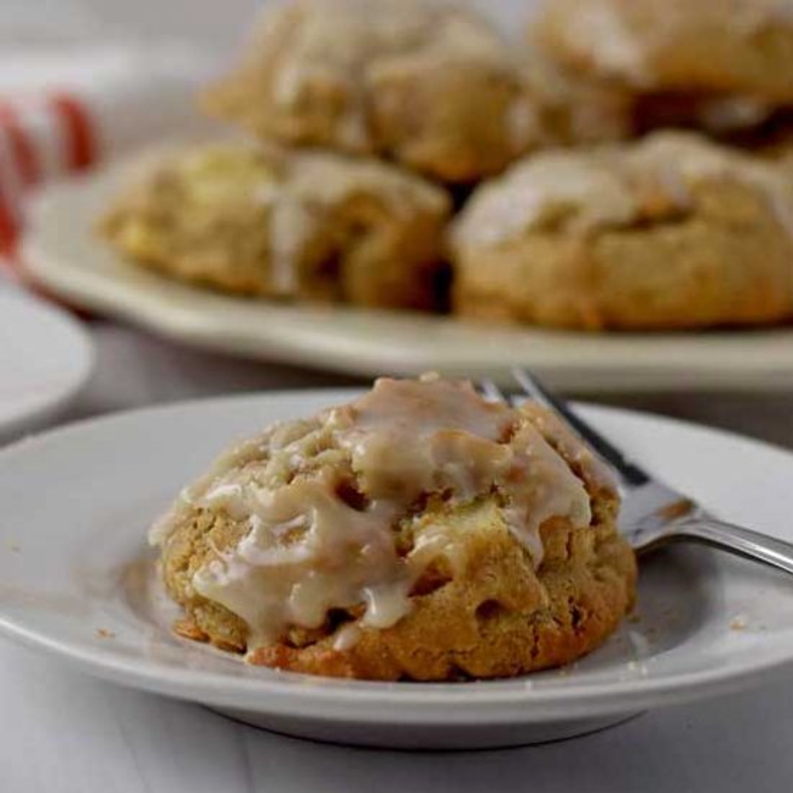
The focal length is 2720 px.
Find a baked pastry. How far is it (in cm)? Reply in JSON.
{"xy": [402, 542], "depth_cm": 46.4}
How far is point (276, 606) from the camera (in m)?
0.463
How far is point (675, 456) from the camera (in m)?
0.562
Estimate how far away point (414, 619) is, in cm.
45.8
